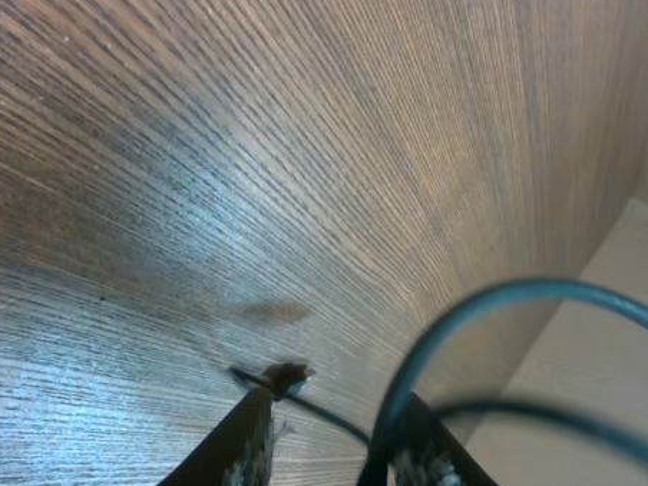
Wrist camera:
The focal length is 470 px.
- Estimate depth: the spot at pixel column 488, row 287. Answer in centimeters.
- Roughly 41.3 cm
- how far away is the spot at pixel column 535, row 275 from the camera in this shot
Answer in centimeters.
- Roughly 52.1 cm
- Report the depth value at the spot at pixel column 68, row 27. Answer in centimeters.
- Roughly 10.4 cm
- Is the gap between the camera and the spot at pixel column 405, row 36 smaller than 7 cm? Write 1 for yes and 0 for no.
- 0
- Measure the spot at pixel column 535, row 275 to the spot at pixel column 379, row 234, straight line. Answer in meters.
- Roughly 0.357 m
